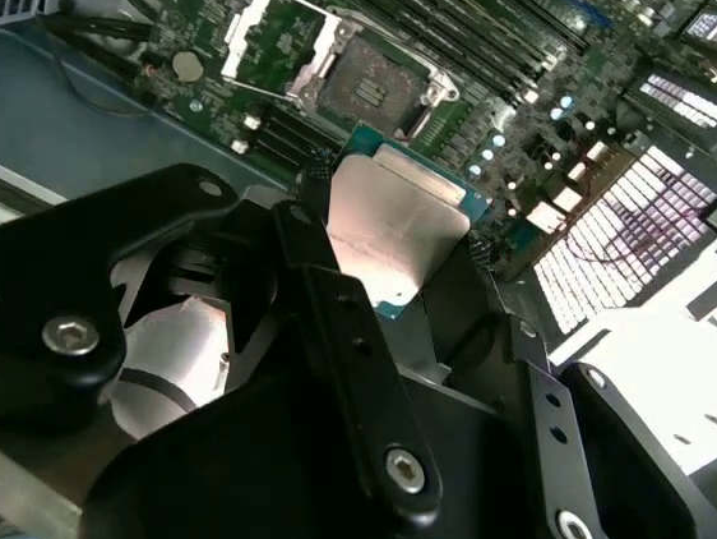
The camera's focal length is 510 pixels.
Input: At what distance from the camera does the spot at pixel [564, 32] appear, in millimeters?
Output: Roughly 315 millimeters.
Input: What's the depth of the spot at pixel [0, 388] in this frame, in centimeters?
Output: Roughly 5.6 centimeters.
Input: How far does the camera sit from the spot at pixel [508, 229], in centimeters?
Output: Roughly 39.4 centimeters.
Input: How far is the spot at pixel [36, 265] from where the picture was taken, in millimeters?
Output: Roughly 69 millimeters.
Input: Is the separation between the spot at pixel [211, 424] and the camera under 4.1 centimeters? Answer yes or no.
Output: No.
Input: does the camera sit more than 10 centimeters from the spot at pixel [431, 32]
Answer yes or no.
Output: Yes.
